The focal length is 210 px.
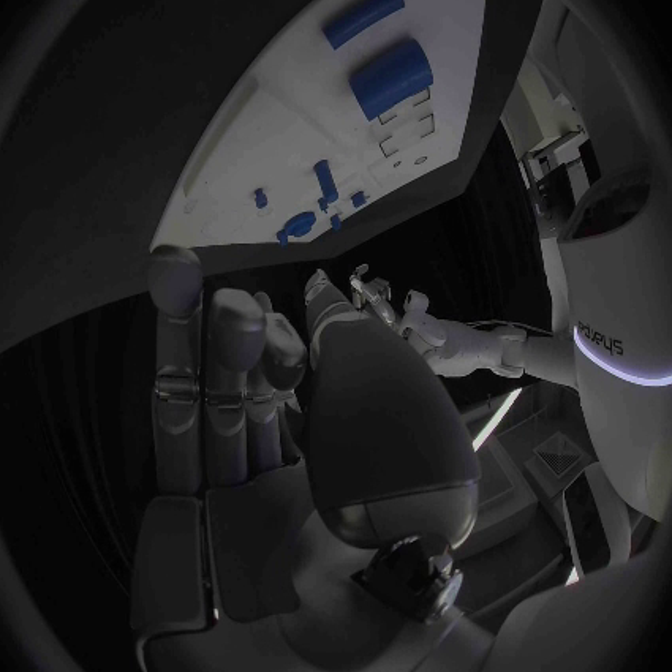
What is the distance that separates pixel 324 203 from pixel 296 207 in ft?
0.152

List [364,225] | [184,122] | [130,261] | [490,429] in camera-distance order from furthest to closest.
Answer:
[490,429] → [364,225] → [130,261] → [184,122]

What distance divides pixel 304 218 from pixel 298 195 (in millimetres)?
93

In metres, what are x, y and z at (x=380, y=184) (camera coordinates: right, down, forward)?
(0.083, -0.217, 0.342)

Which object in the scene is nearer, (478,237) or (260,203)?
(260,203)

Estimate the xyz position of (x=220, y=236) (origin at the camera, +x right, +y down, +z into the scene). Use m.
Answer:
(-0.169, -0.120, 0.272)

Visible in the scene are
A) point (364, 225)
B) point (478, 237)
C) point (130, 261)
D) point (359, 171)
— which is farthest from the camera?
point (478, 237)

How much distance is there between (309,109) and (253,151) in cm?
5.4

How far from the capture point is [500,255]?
1.114 meters

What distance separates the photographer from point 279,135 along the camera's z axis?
139 millimetres

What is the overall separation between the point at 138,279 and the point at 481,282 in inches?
64.42

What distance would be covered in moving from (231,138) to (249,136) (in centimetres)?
1.4

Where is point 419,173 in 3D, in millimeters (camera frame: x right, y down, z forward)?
(165, -248, 347)

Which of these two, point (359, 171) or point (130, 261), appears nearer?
point (130, 261)

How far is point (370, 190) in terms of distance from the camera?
353 mm

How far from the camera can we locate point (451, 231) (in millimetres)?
1221

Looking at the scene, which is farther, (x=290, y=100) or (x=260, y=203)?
(x=260, y=203)

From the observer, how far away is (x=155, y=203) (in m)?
0.145

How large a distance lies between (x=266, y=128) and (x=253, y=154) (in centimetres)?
2.5

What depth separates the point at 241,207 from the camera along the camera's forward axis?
0.765 ft

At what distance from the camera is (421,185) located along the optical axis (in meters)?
0.439

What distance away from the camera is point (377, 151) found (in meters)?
0.240

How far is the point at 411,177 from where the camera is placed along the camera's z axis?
36.0cm
